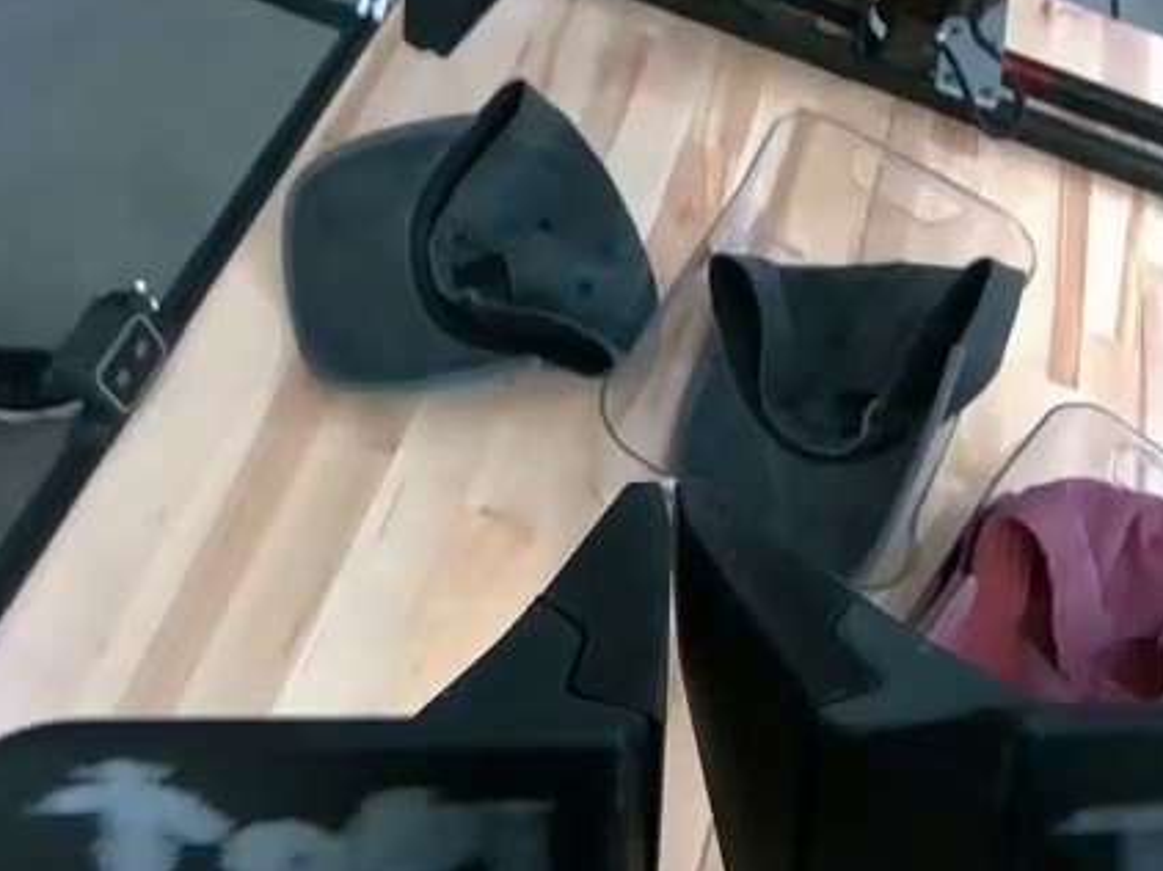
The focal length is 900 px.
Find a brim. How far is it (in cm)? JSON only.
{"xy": [373, 343], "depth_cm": 52.4}
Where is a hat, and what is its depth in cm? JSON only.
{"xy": [467, 254], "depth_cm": 56.0}
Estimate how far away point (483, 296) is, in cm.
54.2
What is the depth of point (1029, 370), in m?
0.61
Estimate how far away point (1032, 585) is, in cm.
43.3
